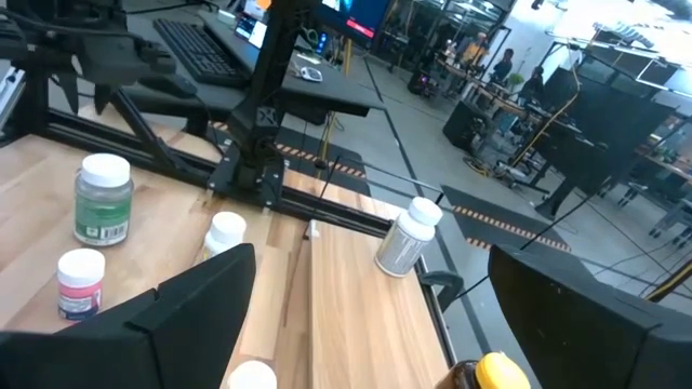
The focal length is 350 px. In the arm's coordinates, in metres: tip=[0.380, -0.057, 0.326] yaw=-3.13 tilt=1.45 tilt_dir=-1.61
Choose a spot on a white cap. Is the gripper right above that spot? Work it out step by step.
White cap: pixel (104, 172)
Spot straight below the gripper: below the picture
Error right in the picture ≈ -0.232 m
Error up in the picture ≈ 0.294 m
Picture right, in the arm's axes = (cos(yaw), sin(yaw)) = (cos(-3.13), sin(-3.13)) = (-1.000, -0.012)
Picture up, in the arm's axes = (-sin(yaw), cos(yaw)) = (0.012, -1.000)
Move = error right · picture right + error up · picture up = -0.232 · (-1.000, -0.012) + 0.294 · (0.012, -1.000) = (0.236, -0.291) m
Goal = tip + move = (0.380, -0.057) + (0.236, -0.291) = (0.616, -0.348) m
Length of the move = √(0.236² + (-0.291)²) = 0.375 m
Lined up (within 0.02 m)? 0.375 ≥ 0.02, so no
